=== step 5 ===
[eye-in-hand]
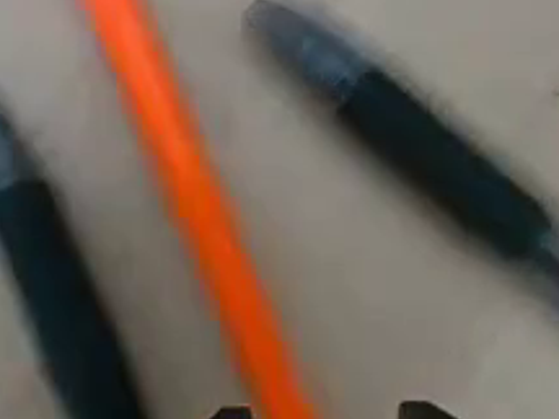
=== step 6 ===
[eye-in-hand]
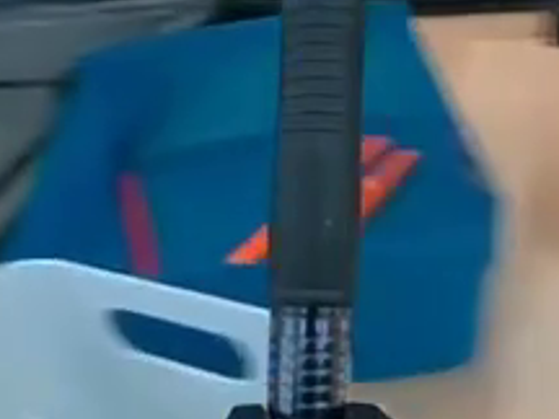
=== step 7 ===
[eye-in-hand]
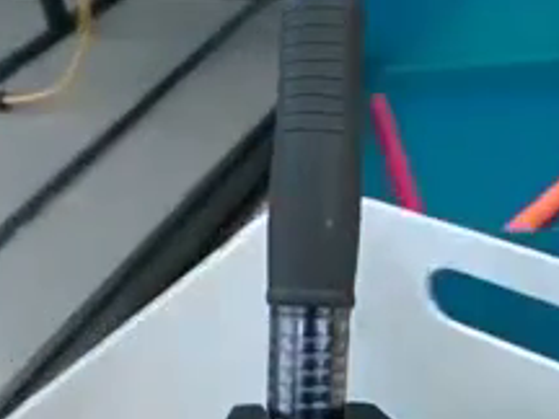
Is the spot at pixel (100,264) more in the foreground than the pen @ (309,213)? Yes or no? no
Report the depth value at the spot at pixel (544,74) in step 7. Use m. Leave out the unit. 0.446
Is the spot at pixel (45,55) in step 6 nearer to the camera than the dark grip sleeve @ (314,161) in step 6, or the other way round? dark grip sleeve @ (314,161) in step 6
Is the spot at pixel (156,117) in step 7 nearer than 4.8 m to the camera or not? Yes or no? yes
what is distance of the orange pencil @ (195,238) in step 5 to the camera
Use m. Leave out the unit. 0.123
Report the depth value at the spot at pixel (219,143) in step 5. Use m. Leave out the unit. 0.126
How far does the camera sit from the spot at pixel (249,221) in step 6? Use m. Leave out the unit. 0.439
